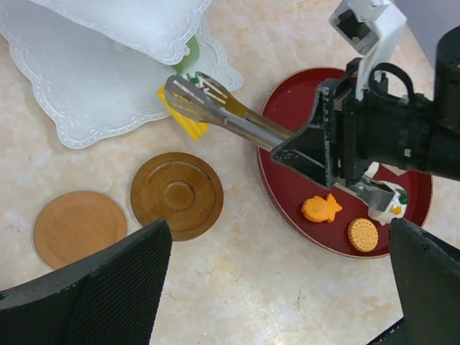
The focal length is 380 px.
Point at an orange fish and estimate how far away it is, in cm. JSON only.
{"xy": [320, 209], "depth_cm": 51.4}
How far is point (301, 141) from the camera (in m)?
0.35
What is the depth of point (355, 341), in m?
0.49
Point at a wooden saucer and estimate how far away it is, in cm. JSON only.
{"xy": [176, 196], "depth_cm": 45.5}
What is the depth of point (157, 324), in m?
0.41
